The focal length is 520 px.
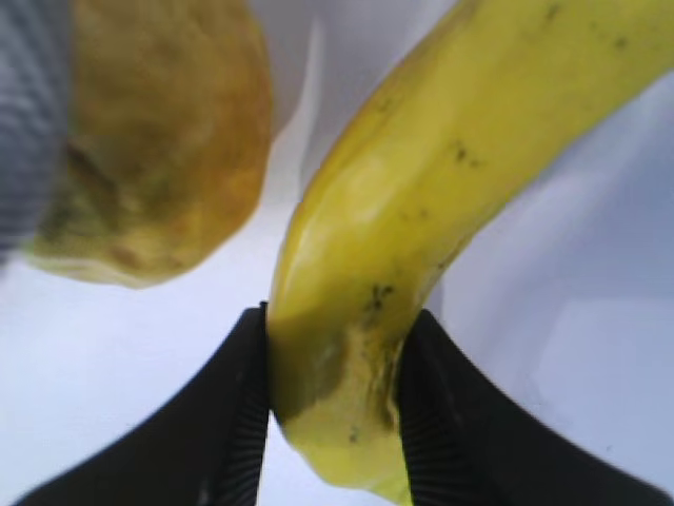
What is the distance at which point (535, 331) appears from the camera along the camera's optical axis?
153 mm

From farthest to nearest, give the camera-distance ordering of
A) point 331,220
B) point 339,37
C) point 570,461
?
point 339,37
point 331,220
point 570,461

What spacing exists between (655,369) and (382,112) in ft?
0.407

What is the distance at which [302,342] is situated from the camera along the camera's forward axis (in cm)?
9.8

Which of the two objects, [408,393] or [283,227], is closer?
[408,393]

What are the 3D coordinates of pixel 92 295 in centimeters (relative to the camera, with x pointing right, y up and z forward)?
(-8.1, -2.1, 17.1)

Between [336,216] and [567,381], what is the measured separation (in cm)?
10.9

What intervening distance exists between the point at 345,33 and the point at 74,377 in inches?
5.79

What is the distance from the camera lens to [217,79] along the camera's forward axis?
3.81 inches

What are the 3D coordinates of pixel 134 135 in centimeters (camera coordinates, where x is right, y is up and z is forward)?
(-3.3, 1.6, 8.4)

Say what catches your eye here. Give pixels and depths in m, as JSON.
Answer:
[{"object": "banana", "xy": [421, 211], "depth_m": 0.086}]

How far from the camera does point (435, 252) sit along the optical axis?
92mm

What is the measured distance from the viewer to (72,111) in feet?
0.242

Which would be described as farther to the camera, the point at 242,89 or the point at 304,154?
the point at 304,154

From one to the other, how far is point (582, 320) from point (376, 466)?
7.5 cm

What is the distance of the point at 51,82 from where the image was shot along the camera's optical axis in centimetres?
6.9

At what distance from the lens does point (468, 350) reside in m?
0.158

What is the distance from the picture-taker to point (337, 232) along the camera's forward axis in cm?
8.8
